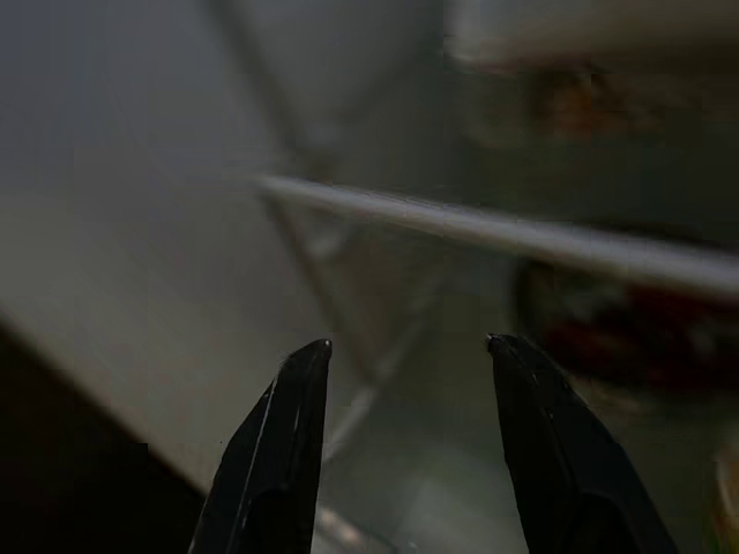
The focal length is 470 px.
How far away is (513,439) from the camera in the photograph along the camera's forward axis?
0.300 feet

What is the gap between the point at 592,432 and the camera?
7.6 cm

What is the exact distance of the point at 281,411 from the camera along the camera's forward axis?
0.265ft

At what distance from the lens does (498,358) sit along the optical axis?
0.102m

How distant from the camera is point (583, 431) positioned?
0.076m

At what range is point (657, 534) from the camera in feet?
0.201

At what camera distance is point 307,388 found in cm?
8.6

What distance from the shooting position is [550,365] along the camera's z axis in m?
0.091

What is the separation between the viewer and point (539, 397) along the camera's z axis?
0.082 metres
